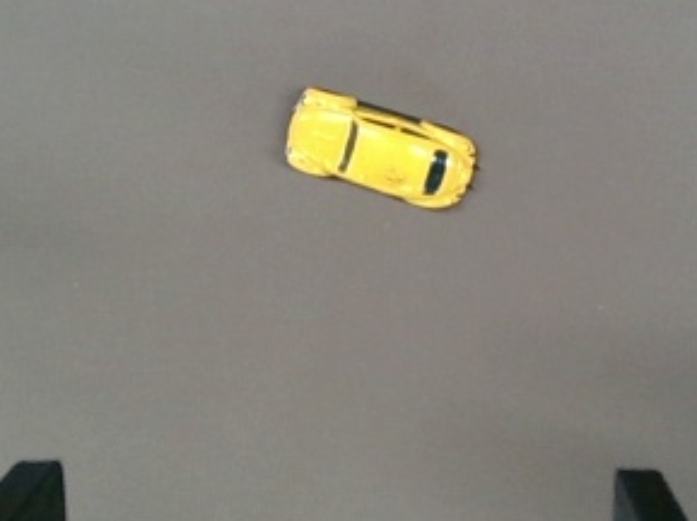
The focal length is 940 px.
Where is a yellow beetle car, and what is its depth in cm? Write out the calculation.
Position in the image: (358, 143)
Opposite edges: (290, 123), (470, 177)
Size in pixels = √((470 − 290)² + (177 − 123)²) = 188 px
Real size ≈ 10.6 cm
Depth = focal length × real size ÷ size in pixels = 940 × 10.6 ÷ 188 = 53.0 cm
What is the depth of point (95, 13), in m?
0.545
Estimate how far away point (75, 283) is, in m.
0.568
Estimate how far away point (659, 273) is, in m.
0.545
